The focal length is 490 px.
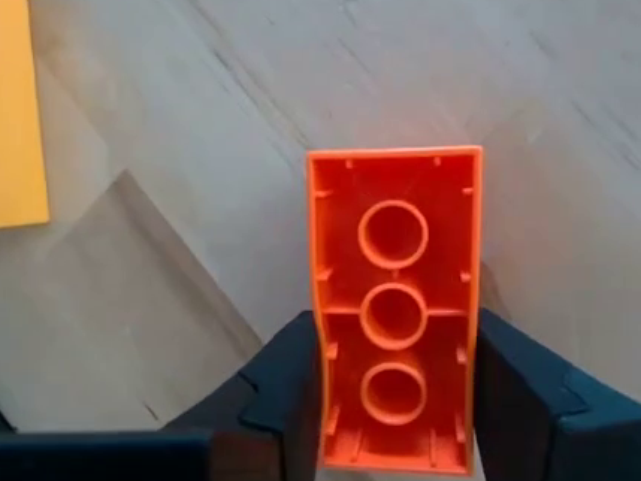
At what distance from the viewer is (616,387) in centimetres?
9.6

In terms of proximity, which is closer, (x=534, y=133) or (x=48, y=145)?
(x=534, y=133)

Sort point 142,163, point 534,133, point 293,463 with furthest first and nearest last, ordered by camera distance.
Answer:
point 142,163
point 534,133
point 293,463

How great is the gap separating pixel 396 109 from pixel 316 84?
0.018 meters

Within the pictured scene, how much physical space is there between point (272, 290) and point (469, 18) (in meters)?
0.070

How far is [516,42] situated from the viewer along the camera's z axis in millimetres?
91

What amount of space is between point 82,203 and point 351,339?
7.7 centimetres

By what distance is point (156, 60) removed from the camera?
0.111 metres

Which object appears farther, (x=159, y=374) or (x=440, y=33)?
(x=159, y=374)

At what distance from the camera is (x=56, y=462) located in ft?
0.118

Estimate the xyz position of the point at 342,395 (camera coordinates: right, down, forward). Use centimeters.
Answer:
(0.4, 3.0, 9.3)

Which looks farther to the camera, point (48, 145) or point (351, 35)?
point (48, 145)

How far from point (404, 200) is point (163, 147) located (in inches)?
2.35

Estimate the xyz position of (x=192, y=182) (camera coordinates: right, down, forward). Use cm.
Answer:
(-2.9, -1.3, 11.3)

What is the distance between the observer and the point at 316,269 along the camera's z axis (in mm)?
88

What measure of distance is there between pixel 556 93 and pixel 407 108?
0.029 metres

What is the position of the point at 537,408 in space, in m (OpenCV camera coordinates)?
(0.030, 0.023, 0.064)

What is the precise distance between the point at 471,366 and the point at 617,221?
0.134 ft

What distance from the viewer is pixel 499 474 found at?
0.252 feet

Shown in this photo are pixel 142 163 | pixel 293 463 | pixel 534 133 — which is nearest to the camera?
pixel 293 463

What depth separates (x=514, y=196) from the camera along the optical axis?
95mm

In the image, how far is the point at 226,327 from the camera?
11.7 centimetres

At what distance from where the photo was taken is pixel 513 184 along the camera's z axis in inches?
3.75
